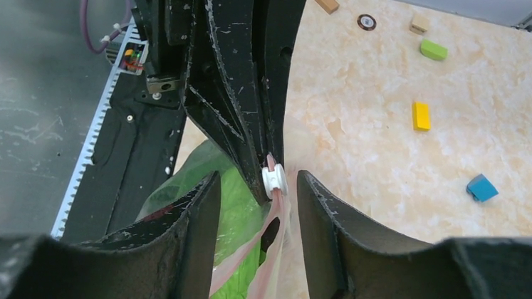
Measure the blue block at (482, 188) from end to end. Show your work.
True span ≈ 3.6 cm
Endpoints: (472, 197), (489, 182)
Apparent span = √((489 - 472)² + (197 - 182)²) = 23 px
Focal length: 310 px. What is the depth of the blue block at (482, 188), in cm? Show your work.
Distance = focal length × true span / apparent span = 310 × 3.6 / 23 = 48.5 cm
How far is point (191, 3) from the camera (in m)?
0.136
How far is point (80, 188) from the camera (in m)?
0.418
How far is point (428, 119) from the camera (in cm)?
54.2
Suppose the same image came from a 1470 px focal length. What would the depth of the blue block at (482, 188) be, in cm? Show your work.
Distance = focal length × true span / apparent span = 1470 × 3.6 / 23 = 230.1 cm
